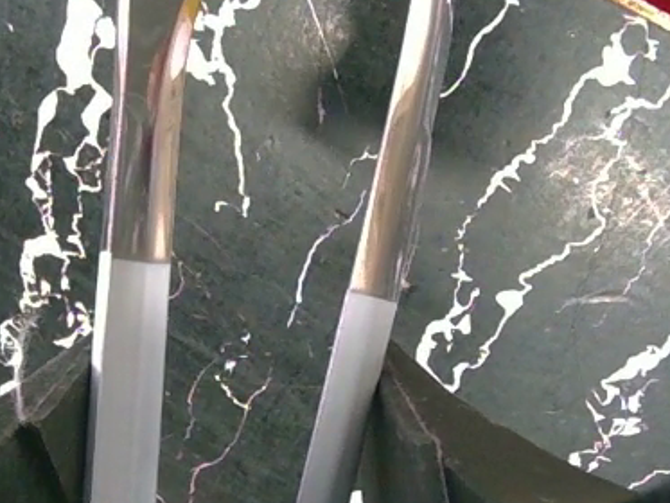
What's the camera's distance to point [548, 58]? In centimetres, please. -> 19.2 centimetres
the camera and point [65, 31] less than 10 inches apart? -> Yes
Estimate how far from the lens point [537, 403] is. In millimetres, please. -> 239 millimetres
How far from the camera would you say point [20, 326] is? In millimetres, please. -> 271 millimetres
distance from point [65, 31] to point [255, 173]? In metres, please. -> 0.067 metres
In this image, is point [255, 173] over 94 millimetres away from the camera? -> Yes
